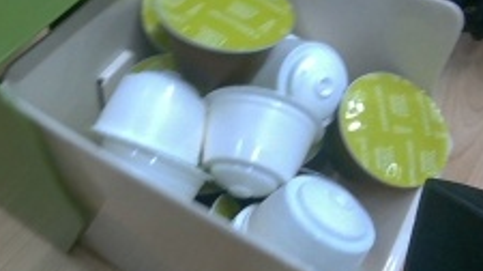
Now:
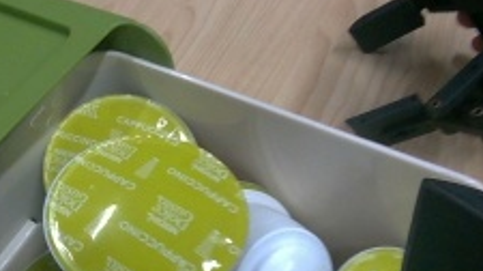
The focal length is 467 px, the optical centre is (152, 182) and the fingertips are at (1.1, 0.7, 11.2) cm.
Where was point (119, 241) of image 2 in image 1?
[209, 19]
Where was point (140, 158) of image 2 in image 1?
out of view
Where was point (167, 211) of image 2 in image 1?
[240, 7]
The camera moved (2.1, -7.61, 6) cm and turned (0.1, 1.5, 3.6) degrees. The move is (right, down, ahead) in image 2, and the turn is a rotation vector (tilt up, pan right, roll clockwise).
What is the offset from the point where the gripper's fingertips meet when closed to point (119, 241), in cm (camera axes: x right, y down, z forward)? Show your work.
Match in image 1: (209, 19)
Lens distortion: small
With the camera's turn undone = (209, 19) rotated by (-0.1, -1.5, -3.6) degrees = (186, 17)
Disparity in y = 17 - 241 = -224 px
Pixels from centre = 17 - 182 = -165 px
Depth = (focal length × move down - pixels from centre × move ahead) / disparity = (467 × (-7.61) - (-165) × 6) / (-224) = (-3553.87 - (-990)) / (-224) = -2563.87 / (-224) = 11.4 cm
Right of the camera = (x - centre x) × depth / focal length = (119 - 152) × 11.4 / 467 = -0.8 cm
Down from the camera = (y - centre y) × depth / focal length = (241 - 182) × 11.4 / 467 = 1.4 cm
From the fingertips = (right, down, depth) - fingertips = (-0.8, 1.4, 11.4) - (1.1, 0.7, 11.2) = (-1.9, 0.7, 0.2) cm
Between the fingers? yes
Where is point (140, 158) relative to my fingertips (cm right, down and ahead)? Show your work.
Match in image 1: out of view, so can't triangulate
Depth ≈ 13.0 cm
Right of the camera = (x - centre x) × depth / focal length = (140 - 152) × 13.0 / 467 = -0.3 cm
Down from the camera = (y - centre y) × depth / focal length = (158 - 182) × 13.0 / 467 = -0.7 cm
From the fingertips = (right, down, depth) - fingertips = (-0.3, -0.7, 13.0) - (1.1, 0.7, 11.2) = (-1.4, -1.4, 1.8) cm
Between the fingers? no
